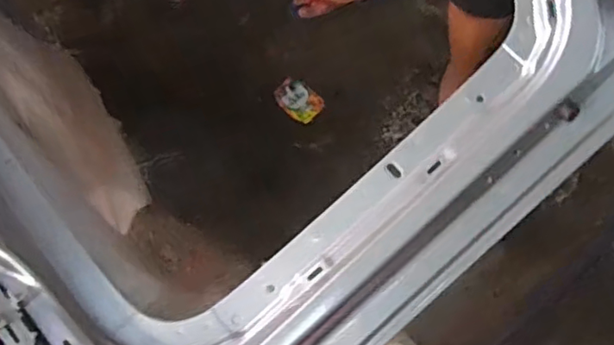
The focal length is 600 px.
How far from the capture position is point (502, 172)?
0.676m

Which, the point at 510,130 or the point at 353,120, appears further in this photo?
the point at 353,120

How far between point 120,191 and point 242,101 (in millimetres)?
424

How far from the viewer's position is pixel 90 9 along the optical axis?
1.630m

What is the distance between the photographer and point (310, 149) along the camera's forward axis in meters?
1.511

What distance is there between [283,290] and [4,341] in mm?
292

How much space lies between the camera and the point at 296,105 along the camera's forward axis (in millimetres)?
1571

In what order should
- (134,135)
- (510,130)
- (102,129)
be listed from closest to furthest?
(510,130), (102,129), (134,135)

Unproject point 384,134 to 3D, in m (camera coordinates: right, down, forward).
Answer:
(0.196, -0.098, 1.519)

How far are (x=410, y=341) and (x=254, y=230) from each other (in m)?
0.452

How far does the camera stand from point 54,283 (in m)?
0.674

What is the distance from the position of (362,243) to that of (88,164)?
823 mm

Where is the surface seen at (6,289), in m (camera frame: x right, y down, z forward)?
(-0.319, 0.124, 0.635)

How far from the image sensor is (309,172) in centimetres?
151.5

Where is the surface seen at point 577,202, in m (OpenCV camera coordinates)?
(0.672, 0.074, 1.485)

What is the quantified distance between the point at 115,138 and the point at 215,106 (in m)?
0.289

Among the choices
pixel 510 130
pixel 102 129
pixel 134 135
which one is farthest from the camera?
pixel 134 135

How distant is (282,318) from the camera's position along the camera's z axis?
25.93 inches

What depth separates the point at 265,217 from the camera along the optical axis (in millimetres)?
1482

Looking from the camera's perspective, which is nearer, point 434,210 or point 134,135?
point 434,210

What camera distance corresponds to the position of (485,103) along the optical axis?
688 mm

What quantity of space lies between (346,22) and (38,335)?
123.3cm

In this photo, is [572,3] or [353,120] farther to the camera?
[353,120]
